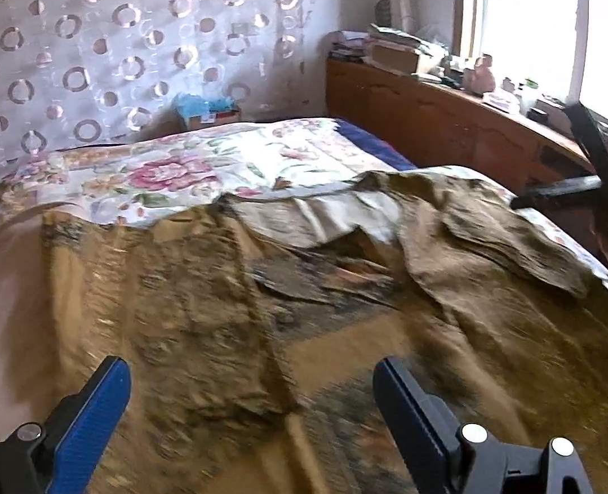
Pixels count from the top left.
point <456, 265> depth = 29.0 cm.
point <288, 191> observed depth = 37.6 cm.
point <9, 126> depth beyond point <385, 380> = 116.0 cm.
